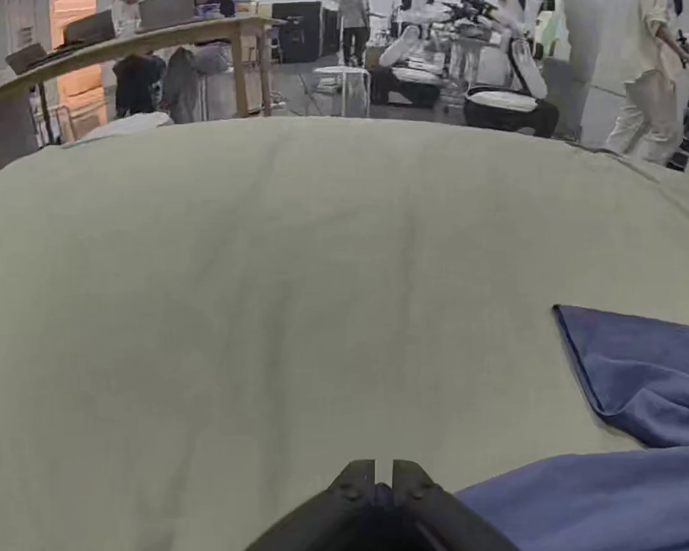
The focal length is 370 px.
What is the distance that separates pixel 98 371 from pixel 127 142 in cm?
66.3

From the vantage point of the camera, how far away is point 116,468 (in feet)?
0.53

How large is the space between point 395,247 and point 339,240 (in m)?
0.05

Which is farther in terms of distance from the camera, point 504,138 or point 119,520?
point 504,138

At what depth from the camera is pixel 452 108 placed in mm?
3148

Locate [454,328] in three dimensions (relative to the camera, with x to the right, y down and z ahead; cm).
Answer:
(7.7, 3.7, 24.9)

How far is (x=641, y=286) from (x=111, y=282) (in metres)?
0.51

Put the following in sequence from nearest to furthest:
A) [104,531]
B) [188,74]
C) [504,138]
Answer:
1. [104,531]
2. [504,138]
3. [188,74]

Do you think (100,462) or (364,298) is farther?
(364,298)

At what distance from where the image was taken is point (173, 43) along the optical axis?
1.26 metres

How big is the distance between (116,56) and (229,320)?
1.69 m

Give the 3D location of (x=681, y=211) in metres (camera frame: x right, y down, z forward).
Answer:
(0.615, -0.138, 0.488)

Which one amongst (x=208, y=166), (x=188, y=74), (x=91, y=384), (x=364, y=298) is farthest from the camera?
(x=188, y=74)

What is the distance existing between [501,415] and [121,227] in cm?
41.7

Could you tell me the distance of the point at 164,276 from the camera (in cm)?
29.9

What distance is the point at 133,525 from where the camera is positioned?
137 mm

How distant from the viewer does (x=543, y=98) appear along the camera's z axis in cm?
234.3

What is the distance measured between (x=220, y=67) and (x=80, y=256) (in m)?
2.23

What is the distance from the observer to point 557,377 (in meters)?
0.21

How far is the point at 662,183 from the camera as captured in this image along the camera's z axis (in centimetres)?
60.8

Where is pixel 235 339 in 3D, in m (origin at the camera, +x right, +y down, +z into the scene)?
(-0.074, 0.042, 0.241)

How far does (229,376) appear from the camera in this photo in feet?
0.71

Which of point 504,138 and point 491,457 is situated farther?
point 504,138
